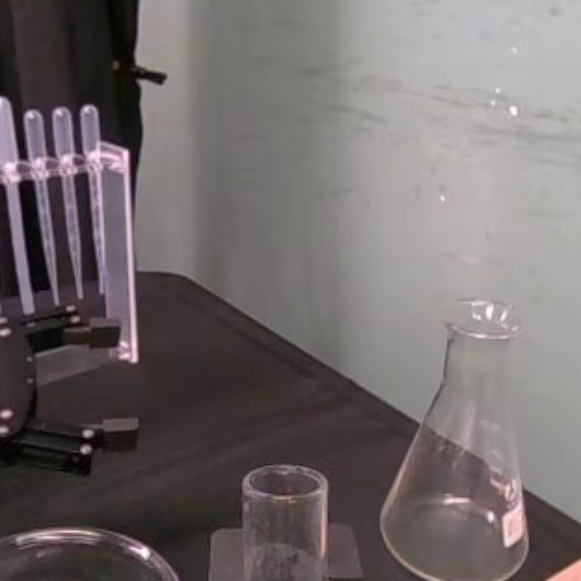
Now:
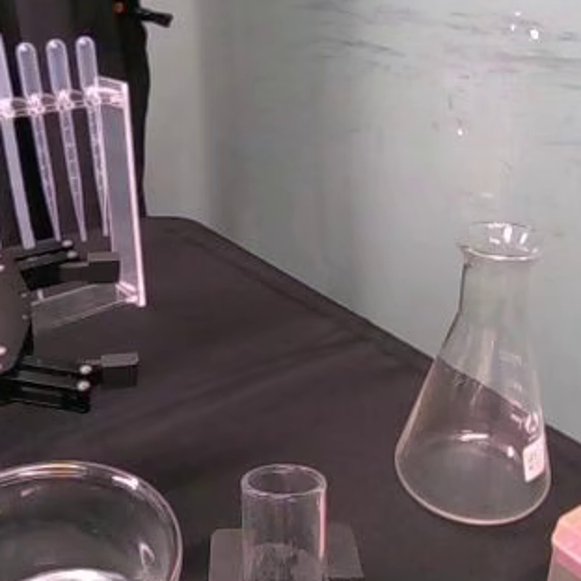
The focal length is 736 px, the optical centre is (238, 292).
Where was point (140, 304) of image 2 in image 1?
[133, 360]
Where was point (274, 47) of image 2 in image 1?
[264, 108]
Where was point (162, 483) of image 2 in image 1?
[162, 543]
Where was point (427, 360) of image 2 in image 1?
[411, 423]
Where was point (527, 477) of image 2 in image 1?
[507, 543]
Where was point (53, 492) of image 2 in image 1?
[64, 556]
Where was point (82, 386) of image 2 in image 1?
[85, 450]
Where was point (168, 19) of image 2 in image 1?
[163, 78]
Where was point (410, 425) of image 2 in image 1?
[396, 490]
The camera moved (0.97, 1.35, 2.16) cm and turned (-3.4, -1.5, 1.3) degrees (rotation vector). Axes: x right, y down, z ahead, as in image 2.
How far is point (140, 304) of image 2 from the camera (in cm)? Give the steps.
In image 1: (133, 360)
Lens distortion: small
Corrected for the turn = (133, 360) rotated by (3.4, 1.5, -1.3) degrees = (154, 318)
Shift in x = 154 − 140 = 14 px
Pixels from centre = 154 − 238 = -84 px
Depth = (focal length × move right − pixels from centre × move ahead) ÷ shift = (736 × 0.97 − (-84) × 2.16) ÷ 14 = (713.92 − (-181.44)) ÷ 14 = 895.36 ÷ 14 = 64.0 cm
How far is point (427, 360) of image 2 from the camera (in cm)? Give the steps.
In image 1: (411, 423)
Lens distortion: small
Corrected for the turn = (411, 423) rotated by (3.4, 1.5, -1.3) degrees = (432, 375)
Shift in y = 375 − 360 = 15 px
Pixels from centre = 375 − 292 = 83 px
Depth = (focal length × move down − pixels from centre × move ahead) ÷ shift = (736 × 1.35 − 83 × 2.16) ÷ 15 = (993.6 − 179.28) ÷ 15 = 814.32 ÷ 15 = 54.3 cm
